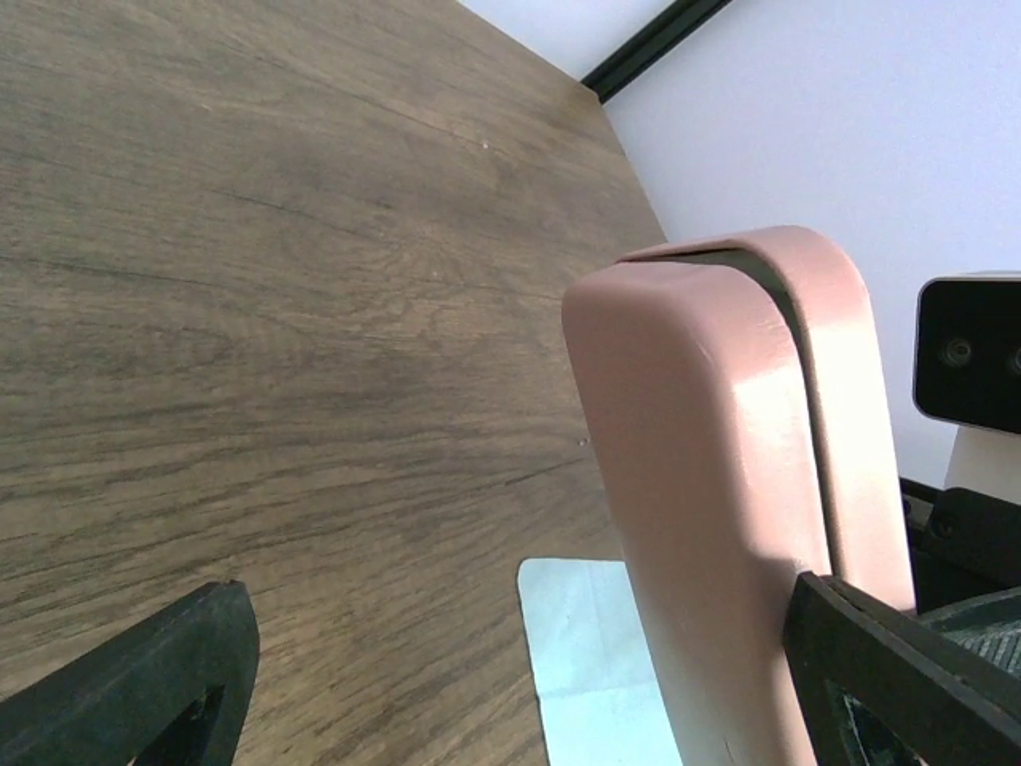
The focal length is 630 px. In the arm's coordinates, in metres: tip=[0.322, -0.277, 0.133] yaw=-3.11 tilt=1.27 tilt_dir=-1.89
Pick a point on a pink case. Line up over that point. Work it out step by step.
Pink case: pixel (699, 391)
Where the gripper would land: (168, 727)
Error right in the picture ≈ -0.001 m
Error up in the picture ≈ 0.024 m
Picture right, in the arm's axes = (cos(yaw), sin(yaw)) = (cos(-3.11), sin(-3.11)) = (-1.000, -0.032)
Picture up, in the arm's axes = (-sin(yaw), cos(yaw)) = (0.032, -1.000)
Move = error right × picture right + error up × picture up = -0.001 × (-1.000, -0.032) + 0.024 × (0.032, -1.000) = (0.002, -0.024) m
New position = tip + move = (0.322, -0.277) + (0.002, -0.024) = (0.324, -0.301) m
Distance to move = √(0.002² + (-0.024)²) = 0.024 m
Lined up before moving (within 0.02 m)? 0.024 ≥ 0.02, so no
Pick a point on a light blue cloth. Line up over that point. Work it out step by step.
Light blue cloth: pixel (600, 702)
Where the gripper would land: (168, 727)
Error right in the picture ≈ 0.185 m
Error up in the picture ≈ 0.036 m
Picture right, in the arm's axes = (cos(yaw), sin(yaw)) = (cos(-3.11), sin(-3.11)) = (-1.000, -0.032)
Picture up, in the arm's axes = (-sin(yaw), cos(yaw)) = (0.032, -1.000)
Move = error right × picture right + error up × picture up = 0.185 × (-1.000, -0.032) + 0.036 × (0.032, -1.000) = (-0.184, -0.042) m
New position = tip + move = (0.322, -0.277) + (-0.184, -0.042) = (0.138, -0.319) m
Distance to move = √((-0.184)² + (-0.042)²) = 0.189 m
Lined up before moving (within 0.02 m)? 0.189 ≥ 0.02, so no
